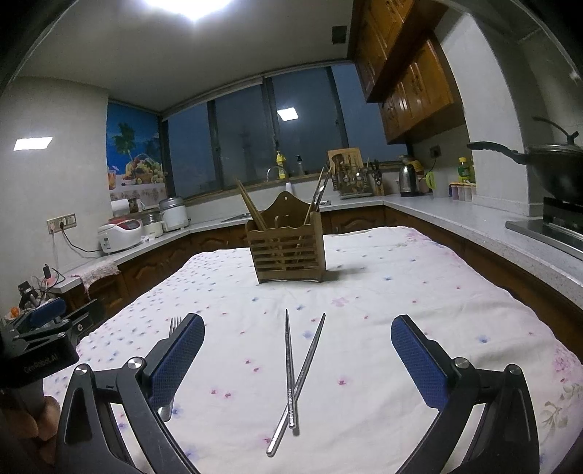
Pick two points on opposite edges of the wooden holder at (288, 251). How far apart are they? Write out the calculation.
Actual span ~ 19.2 cm
Opposite edges: (280, 193), (288, 279)
Apparent span = sqrt((288 - 280)**2 + (279 - 193)**2) = 86 px
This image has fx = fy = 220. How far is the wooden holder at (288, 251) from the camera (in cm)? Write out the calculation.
Depth = focal length * actual span / apparent span = 220 * 19.2 / 86 = 49.1 cm
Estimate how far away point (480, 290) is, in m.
0.265
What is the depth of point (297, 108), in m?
1.931
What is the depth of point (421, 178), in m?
1.447
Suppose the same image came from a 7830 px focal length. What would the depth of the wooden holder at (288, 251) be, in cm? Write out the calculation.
Depth = focal length * actual span / apparent span = 7830 * 19.2 / 86 = 1748.1 cm
